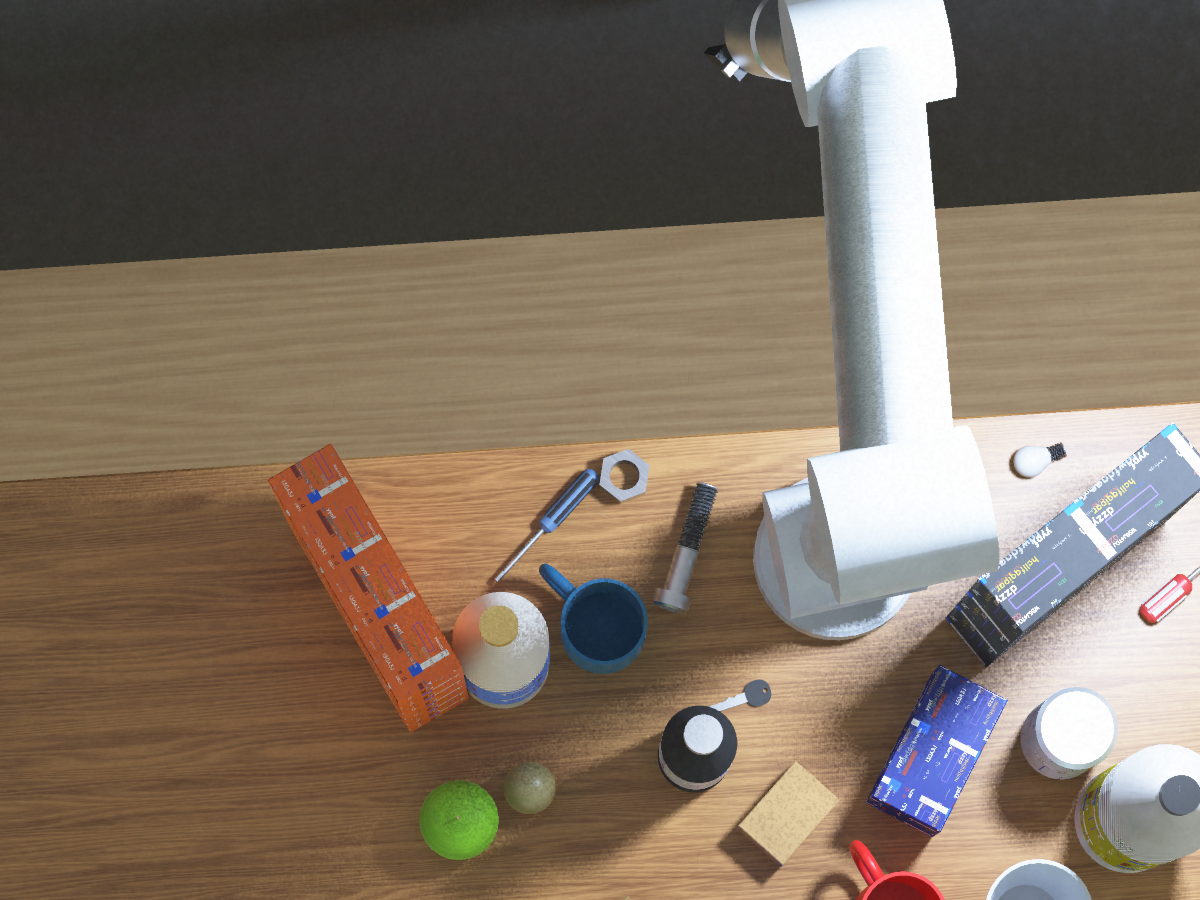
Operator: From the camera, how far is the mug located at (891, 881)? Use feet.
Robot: 11.7 feet
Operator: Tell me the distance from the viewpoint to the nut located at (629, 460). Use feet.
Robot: 11.8 feet
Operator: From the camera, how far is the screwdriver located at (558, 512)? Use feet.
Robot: 11.8 feet
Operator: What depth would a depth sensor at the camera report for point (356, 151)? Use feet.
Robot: 13.5 feet
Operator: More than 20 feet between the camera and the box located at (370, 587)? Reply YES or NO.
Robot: NO
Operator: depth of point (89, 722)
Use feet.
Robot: 11.8 feet
